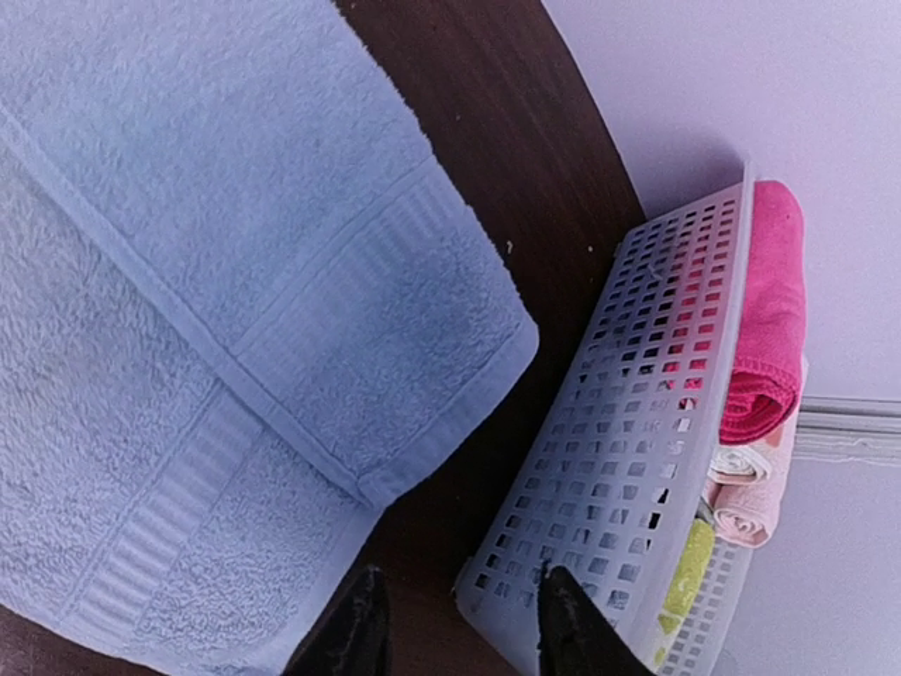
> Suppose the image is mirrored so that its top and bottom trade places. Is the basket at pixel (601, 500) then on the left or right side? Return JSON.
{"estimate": "right"}
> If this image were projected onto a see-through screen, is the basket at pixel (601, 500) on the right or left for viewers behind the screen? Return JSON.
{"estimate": "left"}
